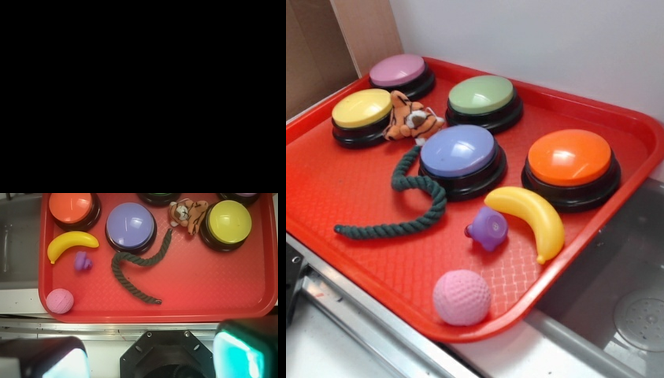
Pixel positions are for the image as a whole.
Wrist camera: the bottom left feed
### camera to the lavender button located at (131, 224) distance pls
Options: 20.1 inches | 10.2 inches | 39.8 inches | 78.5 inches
10.2 inches

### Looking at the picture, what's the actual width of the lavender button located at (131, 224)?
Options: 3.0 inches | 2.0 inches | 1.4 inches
3.0 inches

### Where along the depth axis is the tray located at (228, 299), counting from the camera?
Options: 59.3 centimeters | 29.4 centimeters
29.4 centimeters

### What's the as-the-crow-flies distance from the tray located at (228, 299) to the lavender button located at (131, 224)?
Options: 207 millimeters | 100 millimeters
207 millimeters

